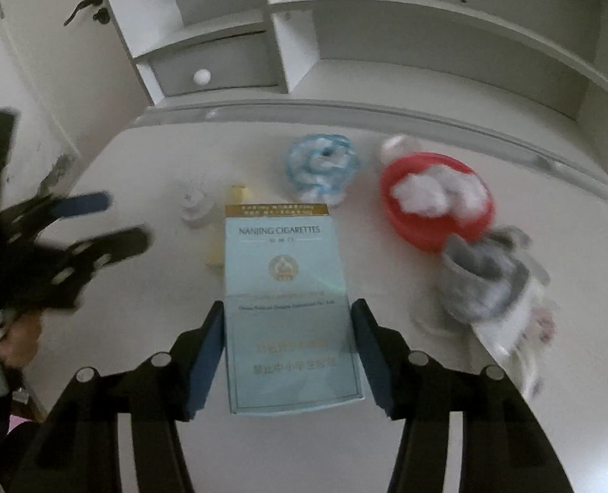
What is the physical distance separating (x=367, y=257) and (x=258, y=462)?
0.475ft

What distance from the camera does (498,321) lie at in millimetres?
114

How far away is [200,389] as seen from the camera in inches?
2.99

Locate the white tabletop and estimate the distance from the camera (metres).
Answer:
(394, 437), 0.115 metres

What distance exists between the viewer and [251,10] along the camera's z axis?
301mm

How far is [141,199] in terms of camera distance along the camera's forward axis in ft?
0.796

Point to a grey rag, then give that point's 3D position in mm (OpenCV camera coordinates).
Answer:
(484, 274), at (92, 15, 116)

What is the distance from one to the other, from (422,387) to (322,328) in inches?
2.13

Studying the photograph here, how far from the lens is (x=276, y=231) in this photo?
131 mm

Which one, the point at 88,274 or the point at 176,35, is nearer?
the point at 88,274

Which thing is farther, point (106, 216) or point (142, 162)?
point (142, 162)

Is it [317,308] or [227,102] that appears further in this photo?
[227,102]

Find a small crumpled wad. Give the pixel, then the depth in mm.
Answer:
(196, 208), 214 mm

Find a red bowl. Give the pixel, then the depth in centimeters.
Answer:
(435,221), 16.1 centimeters

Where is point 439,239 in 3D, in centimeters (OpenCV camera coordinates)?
(8.5, -0.4, 15.5)

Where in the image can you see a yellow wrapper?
(216, 255)

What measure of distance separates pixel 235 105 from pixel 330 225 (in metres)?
0.265

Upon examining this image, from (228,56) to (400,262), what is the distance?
0.335 meters

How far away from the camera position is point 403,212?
17.0cm

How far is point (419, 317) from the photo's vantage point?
0.491ft

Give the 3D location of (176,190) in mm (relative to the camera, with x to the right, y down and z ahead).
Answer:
(-124, -54, 240)

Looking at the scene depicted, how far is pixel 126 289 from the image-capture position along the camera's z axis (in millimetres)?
186
